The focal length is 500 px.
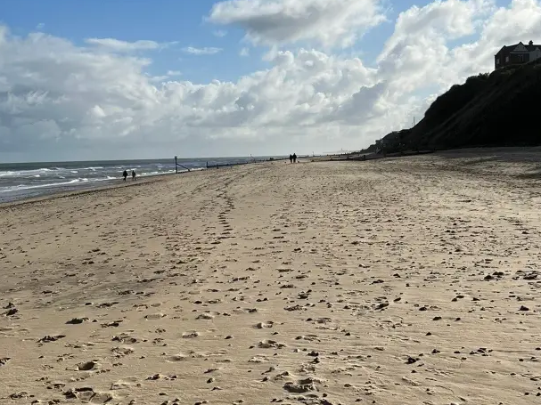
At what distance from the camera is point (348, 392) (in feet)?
12.9

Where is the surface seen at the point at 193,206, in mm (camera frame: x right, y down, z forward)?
(-3013, 151, 19617)

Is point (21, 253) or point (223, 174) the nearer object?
point (21, 253)

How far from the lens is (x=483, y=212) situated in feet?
43.4

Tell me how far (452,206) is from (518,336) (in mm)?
10282

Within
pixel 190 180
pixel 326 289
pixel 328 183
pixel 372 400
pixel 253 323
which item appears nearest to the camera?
pixel 372 400

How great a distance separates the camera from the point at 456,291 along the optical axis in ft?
21.2

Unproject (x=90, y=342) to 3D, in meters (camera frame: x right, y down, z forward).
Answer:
(-2.01, 1.57, 5.54)

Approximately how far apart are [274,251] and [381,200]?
7.96 m

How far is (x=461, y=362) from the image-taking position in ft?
14.3

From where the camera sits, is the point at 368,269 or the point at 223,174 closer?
the point at 368,269

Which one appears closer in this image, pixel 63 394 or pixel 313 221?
pixel 63 394

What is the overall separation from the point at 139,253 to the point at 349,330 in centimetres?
642

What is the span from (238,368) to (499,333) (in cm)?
266

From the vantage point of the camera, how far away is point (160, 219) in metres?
16.1

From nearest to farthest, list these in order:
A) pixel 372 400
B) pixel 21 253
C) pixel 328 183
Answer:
pixel 372 400
pixel 21 253
pixel 328 183

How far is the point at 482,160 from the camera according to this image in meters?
34.3

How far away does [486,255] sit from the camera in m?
8.36

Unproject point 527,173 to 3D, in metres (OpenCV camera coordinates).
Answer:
(12.43, -1.41, 23.91)

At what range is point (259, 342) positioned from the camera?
16.9 feet

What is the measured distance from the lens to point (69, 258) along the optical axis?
10.6 meters

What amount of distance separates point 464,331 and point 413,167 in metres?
30.6

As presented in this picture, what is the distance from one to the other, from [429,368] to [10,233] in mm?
15078
